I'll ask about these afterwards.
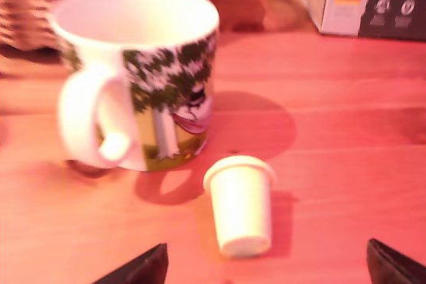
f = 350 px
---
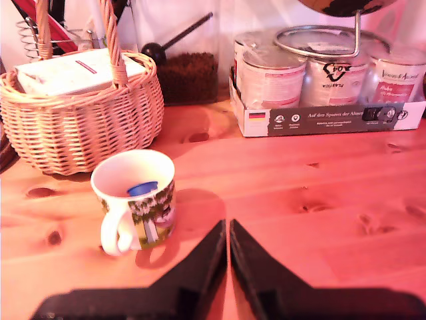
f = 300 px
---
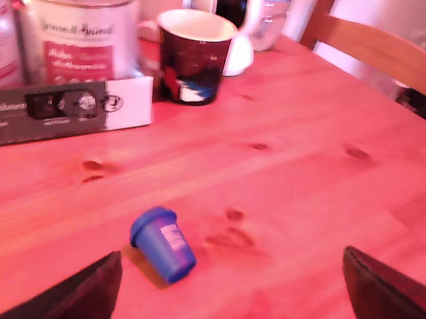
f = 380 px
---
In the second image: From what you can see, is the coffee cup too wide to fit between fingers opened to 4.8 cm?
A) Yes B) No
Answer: A
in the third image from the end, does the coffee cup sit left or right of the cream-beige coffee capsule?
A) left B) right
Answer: A
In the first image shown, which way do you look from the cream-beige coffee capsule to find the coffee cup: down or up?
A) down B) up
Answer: B
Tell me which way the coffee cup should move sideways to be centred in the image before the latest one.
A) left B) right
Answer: B
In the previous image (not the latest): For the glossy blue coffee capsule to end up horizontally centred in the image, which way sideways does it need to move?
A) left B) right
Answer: B
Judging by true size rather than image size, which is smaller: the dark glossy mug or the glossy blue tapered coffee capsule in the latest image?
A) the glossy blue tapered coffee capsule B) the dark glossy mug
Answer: A
